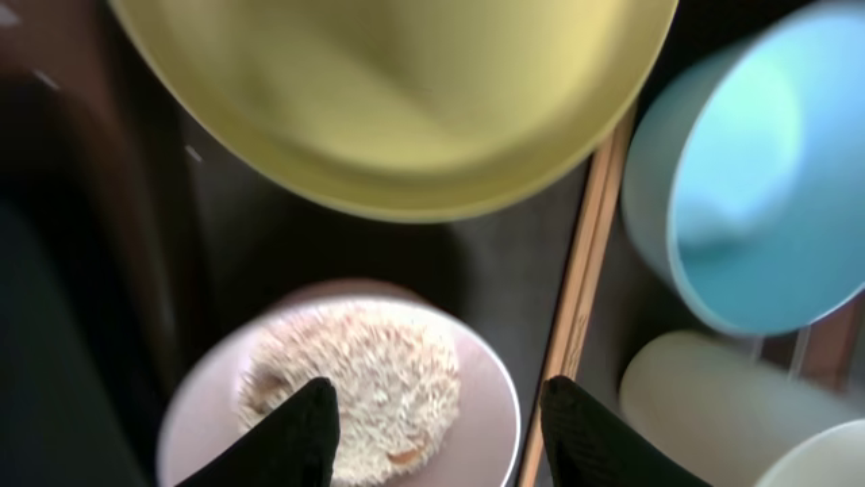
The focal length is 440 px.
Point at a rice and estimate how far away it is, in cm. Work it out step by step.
Location: (371, 344)
Opposite edges: (239, 392), (458, 392)
Apparent size = 458 - 239 = 219 px
Physical size ~ 9.0 cm
Distance from the camera = focal length * physical size / apparent size = 440 * 9.0 / 219 = 18.1 cm
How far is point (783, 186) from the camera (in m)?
0.208
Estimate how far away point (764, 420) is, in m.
0.156
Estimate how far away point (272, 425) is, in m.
0.070
